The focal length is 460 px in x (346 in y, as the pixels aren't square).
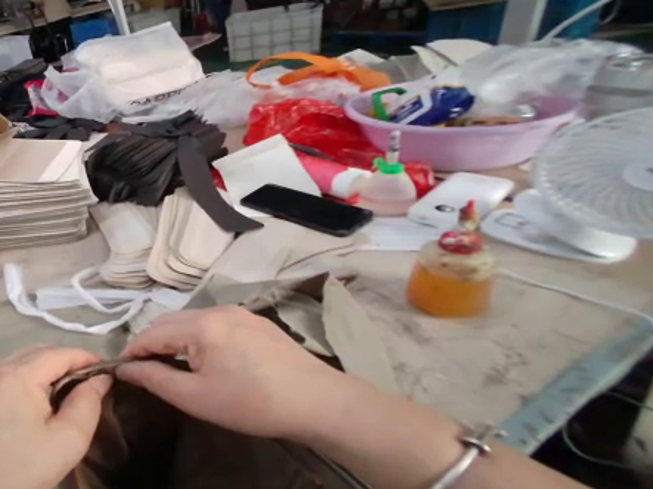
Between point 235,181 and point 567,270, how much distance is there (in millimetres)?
422

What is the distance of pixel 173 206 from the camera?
69.6 cm

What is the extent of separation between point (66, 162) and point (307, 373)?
0.597 metres

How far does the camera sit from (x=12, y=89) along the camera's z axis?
1184 millimetres

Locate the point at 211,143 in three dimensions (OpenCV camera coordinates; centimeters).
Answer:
(-17.1, -22.7, 80.1)

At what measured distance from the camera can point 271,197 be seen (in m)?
0.777

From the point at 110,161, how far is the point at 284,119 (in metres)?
0.309

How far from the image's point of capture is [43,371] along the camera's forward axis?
237mm

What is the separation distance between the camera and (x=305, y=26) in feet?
12.800

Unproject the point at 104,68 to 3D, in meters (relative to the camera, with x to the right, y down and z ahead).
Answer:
(-0.482, -0.577, 1.001)

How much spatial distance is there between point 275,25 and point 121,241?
4.208m

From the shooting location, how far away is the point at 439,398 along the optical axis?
1.722 ft

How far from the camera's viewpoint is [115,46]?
1.014m

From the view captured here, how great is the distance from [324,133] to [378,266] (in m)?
0.343

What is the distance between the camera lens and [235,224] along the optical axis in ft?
2.268

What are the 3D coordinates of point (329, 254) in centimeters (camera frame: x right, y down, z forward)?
(0.3, 1.6, 66.0)

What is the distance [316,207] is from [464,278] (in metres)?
0.256

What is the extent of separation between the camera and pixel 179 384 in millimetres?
264
